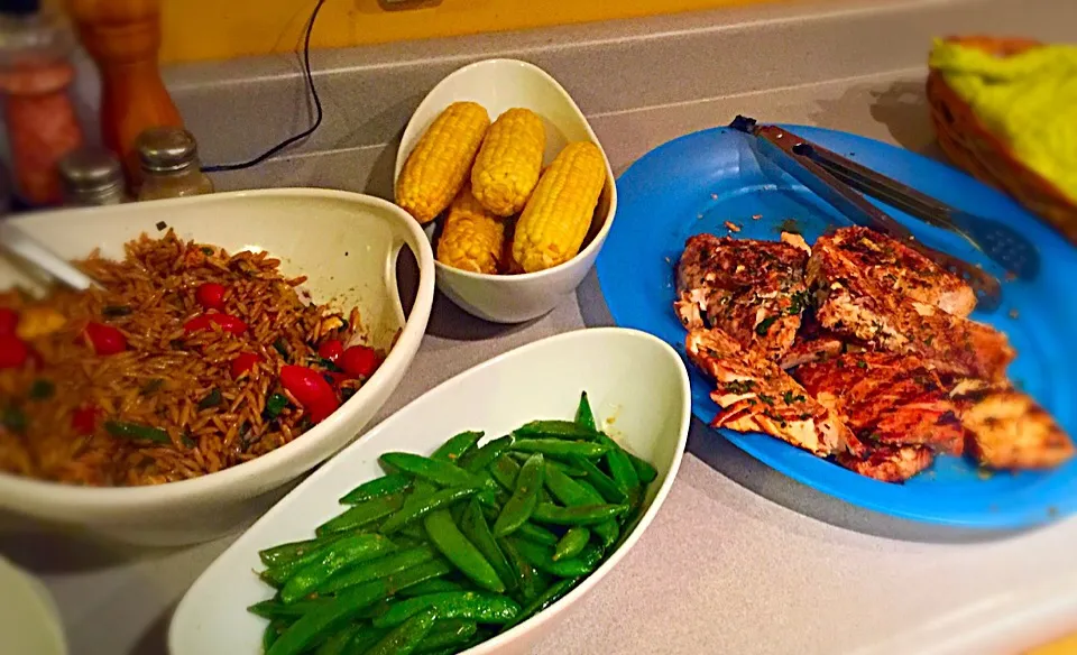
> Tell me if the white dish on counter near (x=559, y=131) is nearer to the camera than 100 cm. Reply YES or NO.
YES
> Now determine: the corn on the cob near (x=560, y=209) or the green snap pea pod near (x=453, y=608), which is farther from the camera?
the corn on the cob
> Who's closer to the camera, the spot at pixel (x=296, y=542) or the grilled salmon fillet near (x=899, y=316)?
the spot at pixel (x=296, y=542)
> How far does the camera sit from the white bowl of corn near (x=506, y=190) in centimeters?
75.5 cm
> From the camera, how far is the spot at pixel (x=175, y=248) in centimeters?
65.9 cm
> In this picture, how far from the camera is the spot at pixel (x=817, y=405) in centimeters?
72.2 cm
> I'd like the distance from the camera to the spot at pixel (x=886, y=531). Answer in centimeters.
69.1 cm
